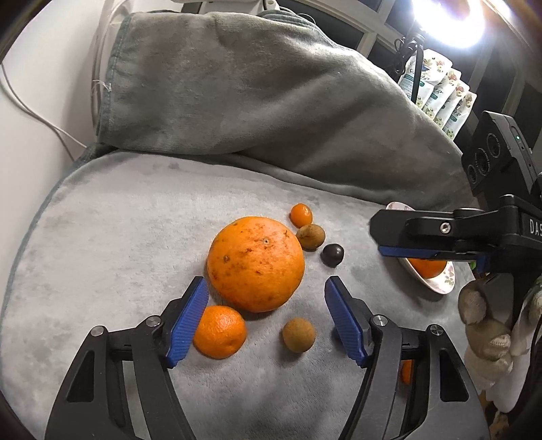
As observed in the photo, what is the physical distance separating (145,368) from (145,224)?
149mm

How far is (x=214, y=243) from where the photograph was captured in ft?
0.481

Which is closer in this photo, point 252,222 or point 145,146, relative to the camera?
point 252,222

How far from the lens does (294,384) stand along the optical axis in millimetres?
120

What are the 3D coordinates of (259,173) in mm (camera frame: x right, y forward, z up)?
(-10, 278, 70)

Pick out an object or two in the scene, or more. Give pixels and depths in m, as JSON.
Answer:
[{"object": "big orange", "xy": [256, 264], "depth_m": 0.130}]

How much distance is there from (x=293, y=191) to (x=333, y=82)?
15.4cm

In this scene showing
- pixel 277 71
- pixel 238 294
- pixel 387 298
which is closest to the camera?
pixel 238 294

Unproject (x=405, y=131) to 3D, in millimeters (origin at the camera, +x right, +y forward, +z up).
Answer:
(209, 239, 141)

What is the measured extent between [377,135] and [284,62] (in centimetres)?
16.8

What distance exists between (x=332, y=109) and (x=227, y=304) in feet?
0.798

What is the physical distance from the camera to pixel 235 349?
0.386 feet

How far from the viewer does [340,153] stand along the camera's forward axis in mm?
279

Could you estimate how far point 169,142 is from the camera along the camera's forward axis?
0.231 metres

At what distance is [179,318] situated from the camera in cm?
7.7

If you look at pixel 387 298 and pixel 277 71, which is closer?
pixel 277 71

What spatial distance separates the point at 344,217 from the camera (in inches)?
10.90

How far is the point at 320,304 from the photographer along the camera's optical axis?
0.175 metres
